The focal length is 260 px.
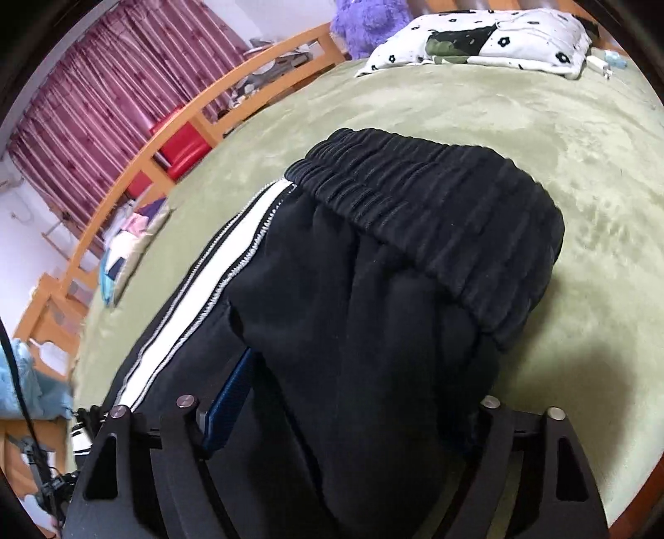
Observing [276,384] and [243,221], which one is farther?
[243,221]

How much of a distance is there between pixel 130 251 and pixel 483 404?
781mm

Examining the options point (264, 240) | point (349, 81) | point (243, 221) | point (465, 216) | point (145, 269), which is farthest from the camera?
point (349, 81)

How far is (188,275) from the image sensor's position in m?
0.175

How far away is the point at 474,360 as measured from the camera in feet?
0.226

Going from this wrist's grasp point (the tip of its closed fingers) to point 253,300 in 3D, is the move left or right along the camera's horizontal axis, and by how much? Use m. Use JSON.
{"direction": "left", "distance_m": 0.040}

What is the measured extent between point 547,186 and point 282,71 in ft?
6.835

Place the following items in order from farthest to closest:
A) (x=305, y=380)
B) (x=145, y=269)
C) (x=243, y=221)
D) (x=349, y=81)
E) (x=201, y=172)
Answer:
(x=201, y=172)
(x=349, y=81)
(x=145, y=269)
(x=243, y=221)
(x=305, y=380)

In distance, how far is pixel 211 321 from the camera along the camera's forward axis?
139 millimetres

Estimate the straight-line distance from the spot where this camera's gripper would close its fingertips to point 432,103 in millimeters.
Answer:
302

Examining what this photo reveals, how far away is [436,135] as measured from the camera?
0.629 ft

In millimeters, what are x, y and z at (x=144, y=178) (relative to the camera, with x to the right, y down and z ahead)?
(-1593, -858, 1542)

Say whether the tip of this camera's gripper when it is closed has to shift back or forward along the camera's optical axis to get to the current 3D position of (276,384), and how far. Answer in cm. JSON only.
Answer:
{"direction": "back", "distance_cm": 2.6}

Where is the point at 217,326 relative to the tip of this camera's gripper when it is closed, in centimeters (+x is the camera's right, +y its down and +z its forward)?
(-6.7, -1.2, 0.1)

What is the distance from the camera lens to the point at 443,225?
0.249ft

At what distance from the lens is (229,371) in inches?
3.41

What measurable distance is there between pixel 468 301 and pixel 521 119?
0.216 meters

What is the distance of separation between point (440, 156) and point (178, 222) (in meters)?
0.601

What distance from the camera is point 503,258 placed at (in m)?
0.066

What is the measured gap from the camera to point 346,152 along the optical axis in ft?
0.343

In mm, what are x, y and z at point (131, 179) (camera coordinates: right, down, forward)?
(-833, -418, 727)

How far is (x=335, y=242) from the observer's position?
0.097 meters

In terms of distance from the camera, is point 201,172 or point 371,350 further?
point 201,172

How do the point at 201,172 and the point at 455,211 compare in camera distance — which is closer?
the point at 455,211

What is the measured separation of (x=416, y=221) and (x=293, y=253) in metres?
0.054

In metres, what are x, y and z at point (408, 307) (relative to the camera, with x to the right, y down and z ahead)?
(0.021, 0.008, 0.074)

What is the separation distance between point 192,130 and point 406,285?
2270mm
